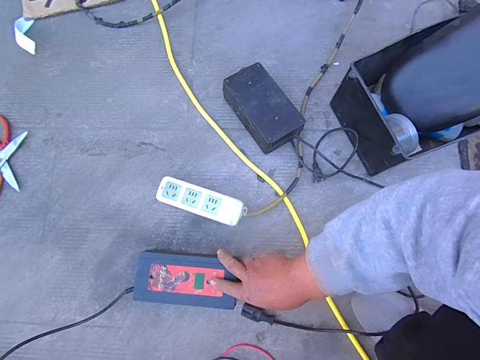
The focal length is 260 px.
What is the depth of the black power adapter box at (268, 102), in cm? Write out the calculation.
Endpoints: (237, 72), (288, 141)
Real size ≈ 17.7 cm
Size in pixels = √((288 - 237)² + (141 - 72)²) = 86 px
Depth = focal length × real size / size in pixels = 260 × 17.7 / 86 = 53.5 cm
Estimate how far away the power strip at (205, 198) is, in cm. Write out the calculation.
Endpoints: (158, 187), (242, 215)
Real size ≈ 17.6 cm
Size in pixels = √((242 - 158)² + (215 - 187)²) = 89 px
Depth = focal length × real size / size in pixels = 260 × 17.6 / 89 = 51.4 cm
